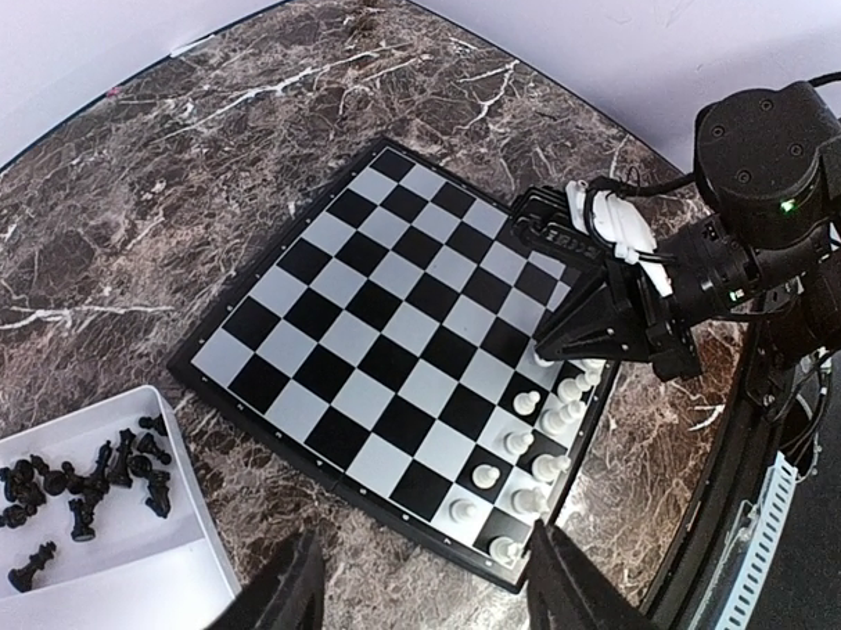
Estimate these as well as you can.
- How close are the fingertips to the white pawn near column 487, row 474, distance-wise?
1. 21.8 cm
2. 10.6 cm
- 1.
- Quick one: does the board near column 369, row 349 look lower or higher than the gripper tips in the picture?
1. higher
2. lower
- 1.
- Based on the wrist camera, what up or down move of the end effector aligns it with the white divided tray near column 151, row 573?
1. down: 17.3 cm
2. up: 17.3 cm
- 1.
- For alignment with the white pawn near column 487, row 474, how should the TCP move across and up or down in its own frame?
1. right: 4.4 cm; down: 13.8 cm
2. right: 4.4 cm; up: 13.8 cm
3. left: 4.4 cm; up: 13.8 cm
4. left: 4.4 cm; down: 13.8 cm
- 1.
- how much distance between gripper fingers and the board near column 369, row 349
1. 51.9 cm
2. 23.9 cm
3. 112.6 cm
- 2.
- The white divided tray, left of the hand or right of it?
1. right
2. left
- 2.
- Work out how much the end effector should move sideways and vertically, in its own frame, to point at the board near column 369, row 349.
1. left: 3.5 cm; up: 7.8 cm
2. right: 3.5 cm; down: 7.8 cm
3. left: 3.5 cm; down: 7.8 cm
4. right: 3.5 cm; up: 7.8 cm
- 3.
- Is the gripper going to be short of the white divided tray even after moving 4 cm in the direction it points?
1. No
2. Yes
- 2.
